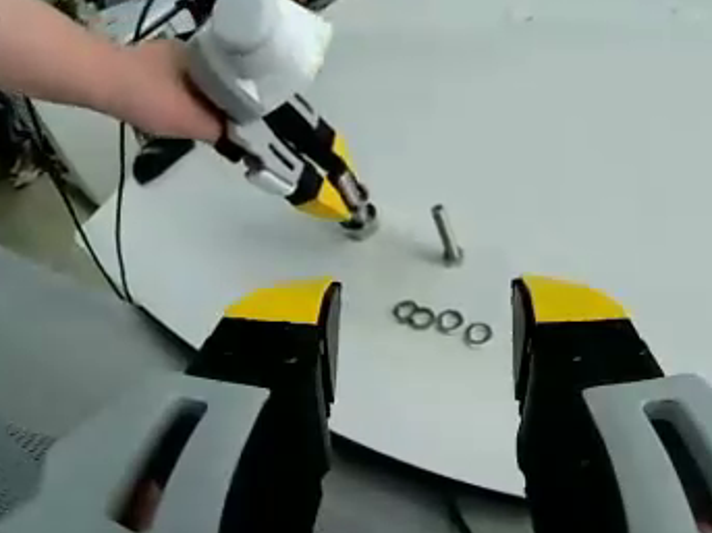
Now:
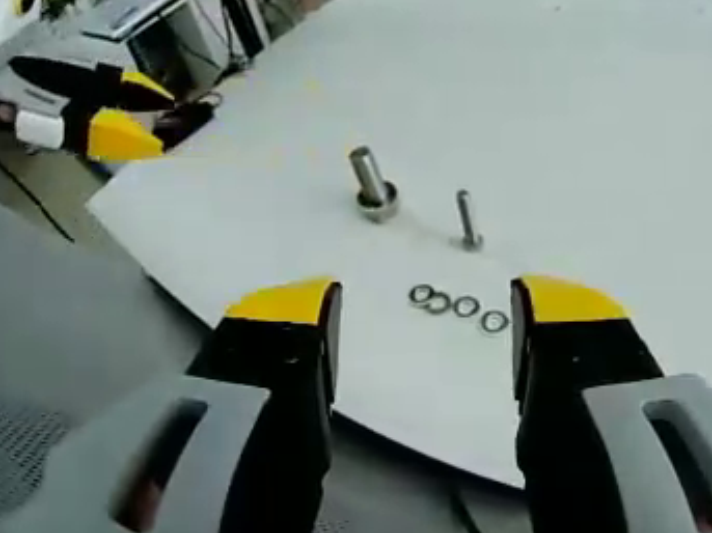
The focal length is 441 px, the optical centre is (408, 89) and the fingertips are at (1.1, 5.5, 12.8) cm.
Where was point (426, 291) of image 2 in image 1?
[409, 307]
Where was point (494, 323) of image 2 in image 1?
[479, 334]
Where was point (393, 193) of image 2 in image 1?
[372, 212]
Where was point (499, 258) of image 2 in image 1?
[477, 271]
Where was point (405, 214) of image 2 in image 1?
[385, 232]
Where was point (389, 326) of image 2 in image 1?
[374, 344]
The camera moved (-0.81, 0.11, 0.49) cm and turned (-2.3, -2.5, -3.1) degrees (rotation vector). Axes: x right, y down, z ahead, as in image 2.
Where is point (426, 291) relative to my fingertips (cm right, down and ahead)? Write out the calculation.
In image 1: (409, 307)
Lens distortion: too large to triangulate
Depth by eye ≈ 29.6 cm
Right of the camera ≈ 1.3 cm
Down from the camera ≈ 14.7 cm
Offset = (right, down, depth) − fingertips = (1.3, 14.7, 29.6) − (1.1, 5.5, 12.8) = (0.2, 9.2, 16.8) cm
Would the fingertips close on that exact spot? no
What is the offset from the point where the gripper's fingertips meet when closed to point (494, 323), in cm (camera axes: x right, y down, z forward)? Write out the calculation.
In image 1: (479, 334)
Lens distortion: too large to triangulate
Depth by eye ≈ 26.0 cm
Right of the camera ≈ 5.8 cm
Down from the camera ≈ 15.6 cm
Offset = (right, down, depth) − fingertips = (5.8, 15.6, 26.0) − (1.1, 5.5, 12.8) = (4.7, 10.1, 13.2) cm
Would the fingertips close on that exact spot? no
